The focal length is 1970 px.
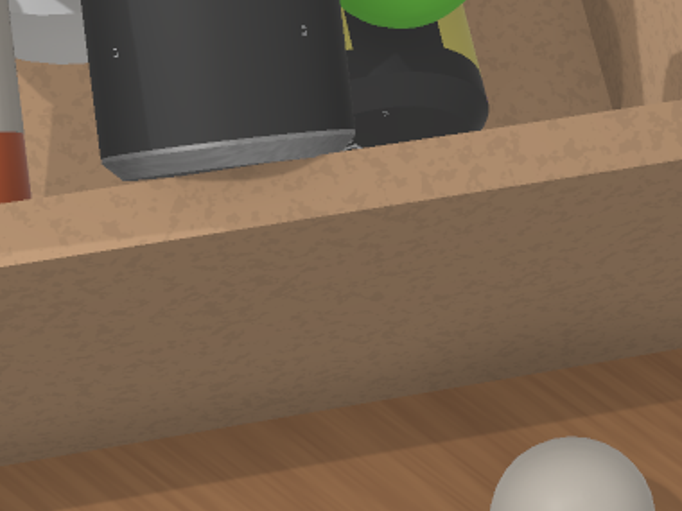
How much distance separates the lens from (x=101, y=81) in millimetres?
396

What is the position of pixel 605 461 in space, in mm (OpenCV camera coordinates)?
(62, 49, 461)

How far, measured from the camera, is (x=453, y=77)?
1.559 ft

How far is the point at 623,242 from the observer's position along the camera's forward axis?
436 millimetres

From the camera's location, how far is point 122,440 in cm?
49.1

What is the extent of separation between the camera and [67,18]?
1.489ft

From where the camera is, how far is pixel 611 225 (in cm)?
42.5

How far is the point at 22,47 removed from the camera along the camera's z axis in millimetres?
469

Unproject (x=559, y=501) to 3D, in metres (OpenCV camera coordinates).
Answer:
(0.051, 0.057, 0.454)

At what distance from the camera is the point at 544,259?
435mm

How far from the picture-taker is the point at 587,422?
503mm
